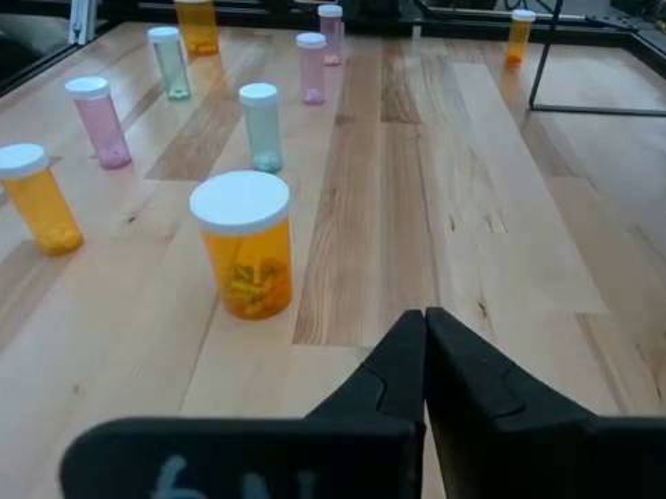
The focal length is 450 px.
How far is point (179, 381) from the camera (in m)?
0.208
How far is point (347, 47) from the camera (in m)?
0.591
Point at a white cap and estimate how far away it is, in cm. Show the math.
Position in the image: (242, 200)
Endpoints: (190, 203), (289, 203)
Span in pixels = 289 − 190 = 99 px
True span ≈ 4.4 cm
Distance = focal length × true span / span in pixels = 450 × 4.4 / 99 = 20.0 cm
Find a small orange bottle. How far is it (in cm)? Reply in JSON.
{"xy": [519, 33], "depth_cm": 54.6}
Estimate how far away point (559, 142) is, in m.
0.418
